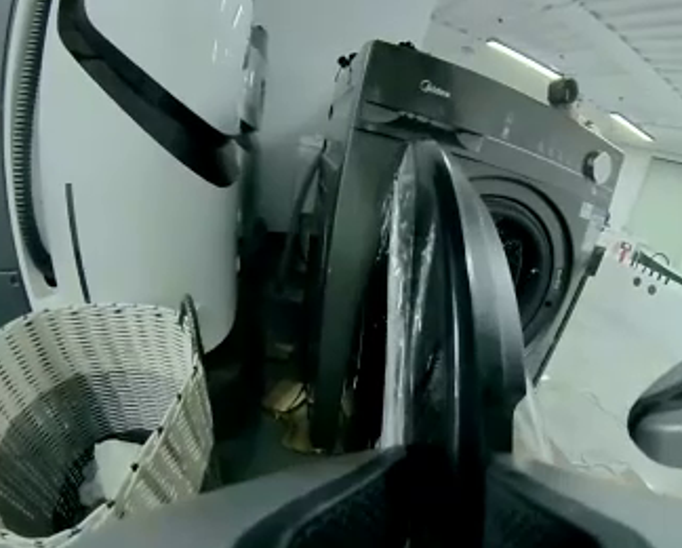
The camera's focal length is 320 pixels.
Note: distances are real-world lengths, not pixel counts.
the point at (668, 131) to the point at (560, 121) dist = 5.6m
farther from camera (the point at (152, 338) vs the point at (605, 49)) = the point at (605, 49)
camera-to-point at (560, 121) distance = 0.5m
